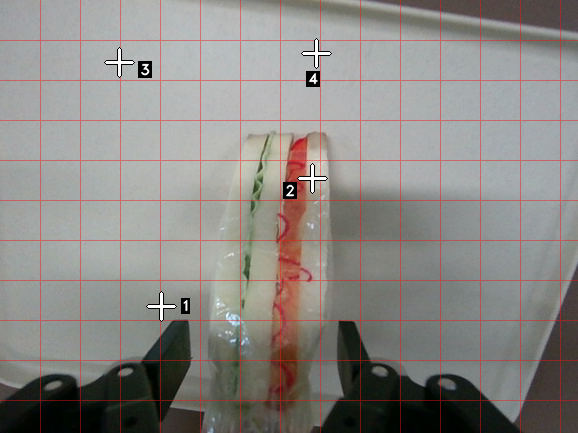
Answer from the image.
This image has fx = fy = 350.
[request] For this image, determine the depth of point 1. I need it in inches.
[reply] 9.2 inches.
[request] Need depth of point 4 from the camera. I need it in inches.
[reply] 7.4 inches.
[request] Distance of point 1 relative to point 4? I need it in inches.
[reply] 7.2 inches.
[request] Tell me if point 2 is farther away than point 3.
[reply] No.
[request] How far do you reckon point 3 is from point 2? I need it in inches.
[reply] 5.0 inches.
